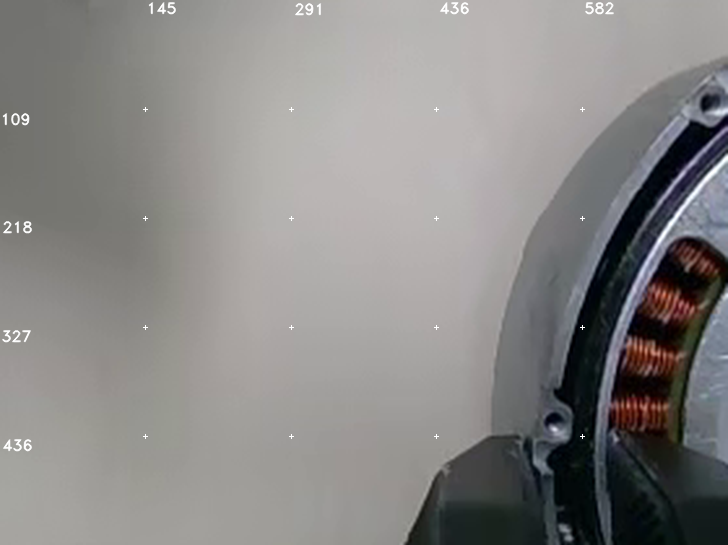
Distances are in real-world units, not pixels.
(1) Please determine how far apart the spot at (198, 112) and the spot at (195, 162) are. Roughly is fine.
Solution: 6 millimeters.
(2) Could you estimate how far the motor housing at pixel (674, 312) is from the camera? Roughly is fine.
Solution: 104 millimeters.
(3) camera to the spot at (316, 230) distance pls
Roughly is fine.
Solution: 121 millimeters.
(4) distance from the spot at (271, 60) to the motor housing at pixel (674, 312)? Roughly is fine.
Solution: 54 millimeters.
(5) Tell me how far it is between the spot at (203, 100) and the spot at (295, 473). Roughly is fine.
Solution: 44 millimeters.
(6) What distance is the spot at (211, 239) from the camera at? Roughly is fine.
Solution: 118 millimeters.
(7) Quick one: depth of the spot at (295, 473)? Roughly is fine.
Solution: 116 millimeters.
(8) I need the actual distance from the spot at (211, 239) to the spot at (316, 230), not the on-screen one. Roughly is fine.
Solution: 12 millimeters.
